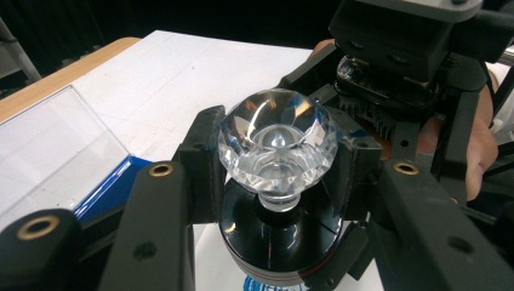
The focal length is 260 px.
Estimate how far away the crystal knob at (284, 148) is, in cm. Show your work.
Actual size ~ 3.9 cm
Endpoints: (237, 105), (318, 180)
Size in the image = sqrt((318 - 237)**2 + (180 - 105)**2) = 110 px
Distance = focal length * actual size / size in the image = 260 * 3.9 / 110 = 9.2 cm
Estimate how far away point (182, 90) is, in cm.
39.3
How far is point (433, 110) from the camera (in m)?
0.127
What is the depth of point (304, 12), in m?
0.718
